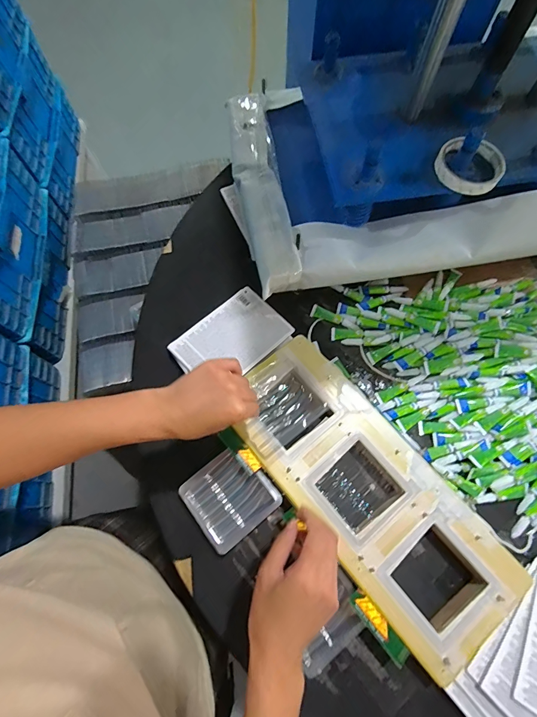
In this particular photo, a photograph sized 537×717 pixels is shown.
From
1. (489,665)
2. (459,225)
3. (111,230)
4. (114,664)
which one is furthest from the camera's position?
(111,230)

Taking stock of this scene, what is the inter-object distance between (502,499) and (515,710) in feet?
0.733

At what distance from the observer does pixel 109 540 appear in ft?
1.539

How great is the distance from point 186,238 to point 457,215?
449 mm

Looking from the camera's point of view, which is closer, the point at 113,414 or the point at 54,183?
the point at 113,414

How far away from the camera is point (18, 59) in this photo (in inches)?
28.49

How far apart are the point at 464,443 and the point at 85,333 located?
2.330ft

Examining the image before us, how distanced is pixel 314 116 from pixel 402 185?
7.00 inches

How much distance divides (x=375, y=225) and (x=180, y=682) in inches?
24.08

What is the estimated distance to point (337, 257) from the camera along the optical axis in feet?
1.754

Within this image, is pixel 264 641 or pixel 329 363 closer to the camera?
pixel 264 641

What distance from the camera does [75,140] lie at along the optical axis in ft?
3.093

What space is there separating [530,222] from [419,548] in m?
0.492

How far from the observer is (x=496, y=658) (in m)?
0.416

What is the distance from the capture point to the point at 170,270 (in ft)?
2.079

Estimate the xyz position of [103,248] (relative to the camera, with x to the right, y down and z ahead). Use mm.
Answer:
(-365, -243, 787)

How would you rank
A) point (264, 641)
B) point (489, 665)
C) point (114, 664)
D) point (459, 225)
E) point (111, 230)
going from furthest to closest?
point (111, 230)
point (459, 225)
point (489, 665)
point (264, 641)
point (114, 664)

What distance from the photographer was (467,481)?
49.3cm

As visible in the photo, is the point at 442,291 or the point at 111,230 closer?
the point at 442,291

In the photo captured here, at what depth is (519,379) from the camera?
1.686 ft

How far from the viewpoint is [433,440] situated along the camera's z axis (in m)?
0.518

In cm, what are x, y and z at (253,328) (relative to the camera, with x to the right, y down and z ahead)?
(-2.4, -4.8, 57.3)

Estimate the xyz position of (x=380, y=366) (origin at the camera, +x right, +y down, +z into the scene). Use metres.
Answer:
(0.175, 0.013, 0.557)
